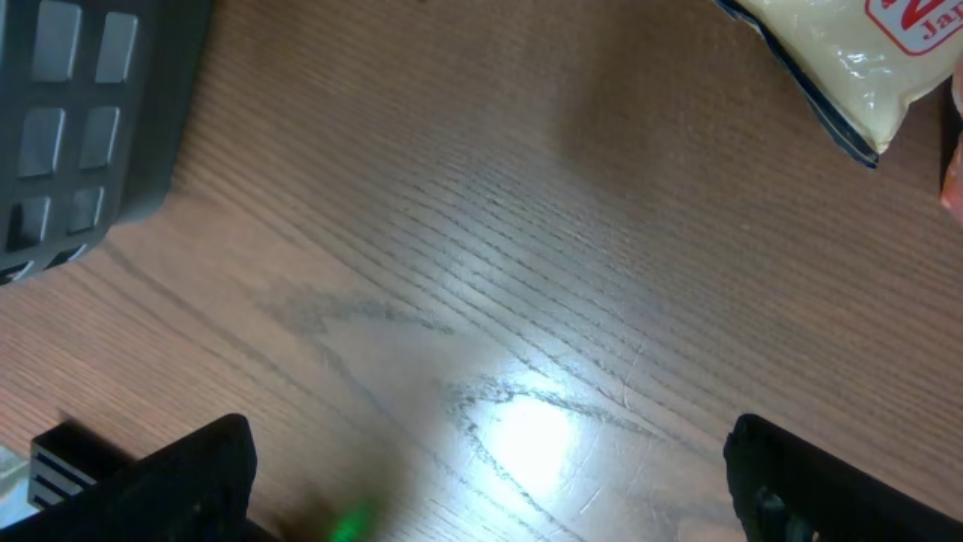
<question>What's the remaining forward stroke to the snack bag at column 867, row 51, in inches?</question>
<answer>2.8 inches</answer>
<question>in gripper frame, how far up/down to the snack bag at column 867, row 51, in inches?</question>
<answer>up 2.7 inches</answer>
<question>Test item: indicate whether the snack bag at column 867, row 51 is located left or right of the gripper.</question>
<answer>right</answer>
